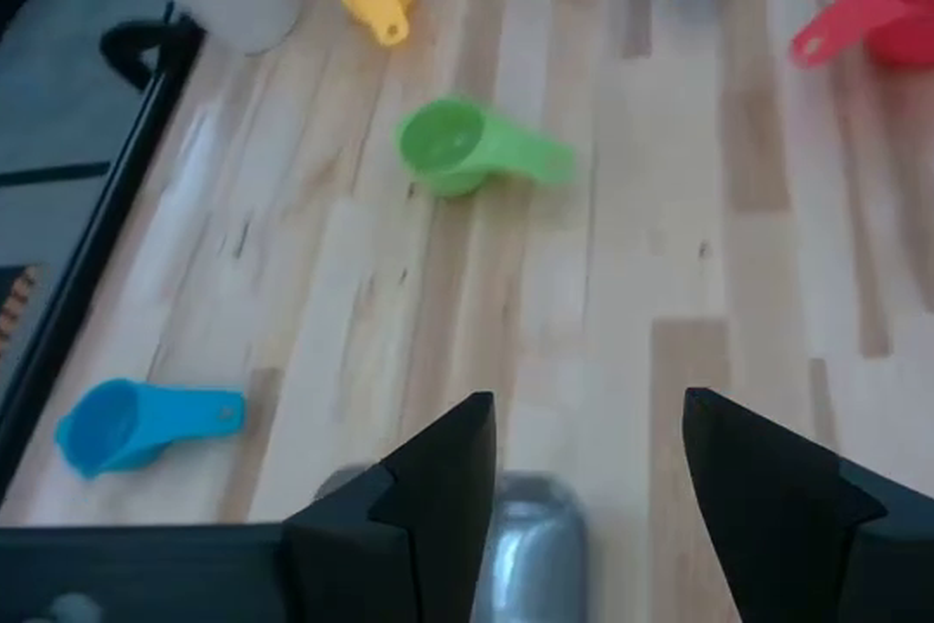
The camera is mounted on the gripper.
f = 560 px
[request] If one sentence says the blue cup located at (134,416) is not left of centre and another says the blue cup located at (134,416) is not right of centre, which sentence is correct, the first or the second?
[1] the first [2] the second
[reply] 2
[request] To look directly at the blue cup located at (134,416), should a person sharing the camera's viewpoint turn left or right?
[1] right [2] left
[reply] 2
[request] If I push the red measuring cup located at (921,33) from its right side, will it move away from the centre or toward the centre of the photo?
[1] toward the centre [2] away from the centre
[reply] 1
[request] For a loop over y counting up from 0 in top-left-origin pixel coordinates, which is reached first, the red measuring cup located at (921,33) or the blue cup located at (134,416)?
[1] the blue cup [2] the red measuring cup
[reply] 2
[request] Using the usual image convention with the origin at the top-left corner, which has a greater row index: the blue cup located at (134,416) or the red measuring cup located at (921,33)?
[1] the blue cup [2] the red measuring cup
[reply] 1
